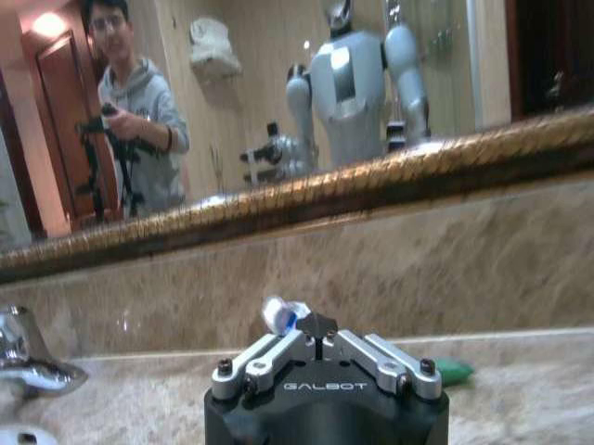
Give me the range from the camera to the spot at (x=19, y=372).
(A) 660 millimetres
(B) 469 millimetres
B
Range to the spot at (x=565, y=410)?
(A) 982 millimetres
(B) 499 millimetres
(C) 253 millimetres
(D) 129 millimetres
C
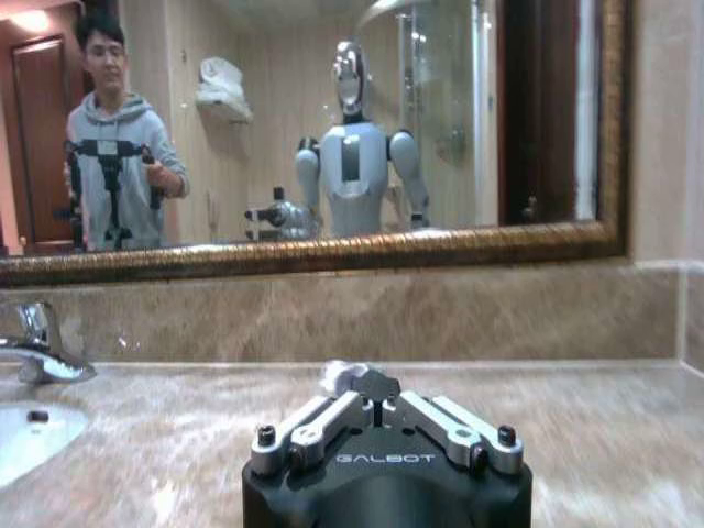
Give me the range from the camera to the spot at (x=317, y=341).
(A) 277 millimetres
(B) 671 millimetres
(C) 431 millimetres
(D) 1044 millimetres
B
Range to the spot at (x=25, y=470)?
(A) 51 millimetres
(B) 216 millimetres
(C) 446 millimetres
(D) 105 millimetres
C
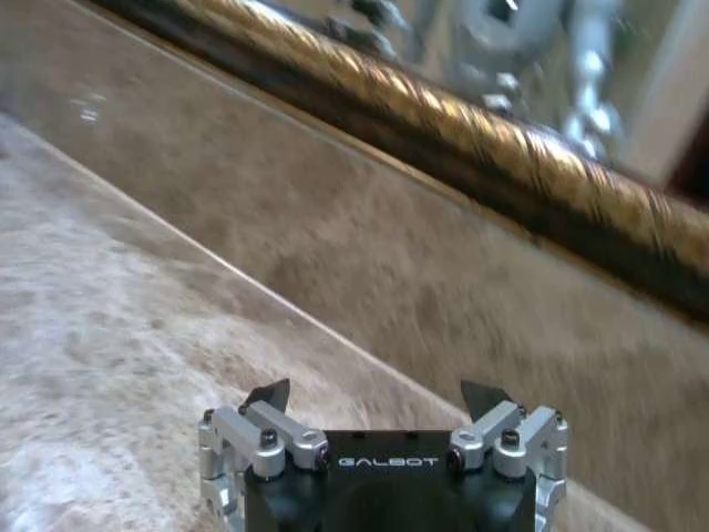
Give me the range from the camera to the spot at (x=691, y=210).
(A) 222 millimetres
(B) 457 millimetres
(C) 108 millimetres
A
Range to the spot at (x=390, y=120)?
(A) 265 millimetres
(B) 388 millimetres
A
